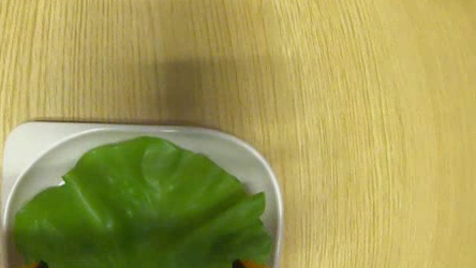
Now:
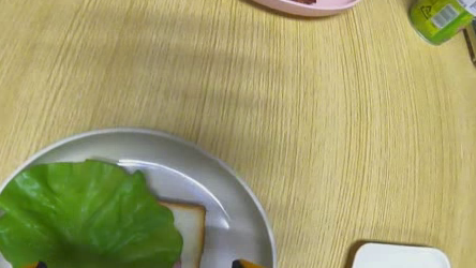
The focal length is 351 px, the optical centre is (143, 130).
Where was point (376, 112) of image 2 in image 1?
out of view
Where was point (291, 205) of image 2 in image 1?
out of view
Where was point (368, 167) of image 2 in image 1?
[35, 17]
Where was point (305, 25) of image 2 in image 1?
out of view
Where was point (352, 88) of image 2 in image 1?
out of view
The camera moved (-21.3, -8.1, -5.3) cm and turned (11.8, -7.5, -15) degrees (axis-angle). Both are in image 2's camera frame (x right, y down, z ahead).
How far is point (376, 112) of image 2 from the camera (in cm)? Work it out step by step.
In image 1: out of view, so can't triangulate
Estimated depth ≈ 27.6 cm
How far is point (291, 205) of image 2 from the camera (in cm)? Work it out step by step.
In image 1: out of view, so can't triangulate
Estimated depth ≈ 24.8 cm
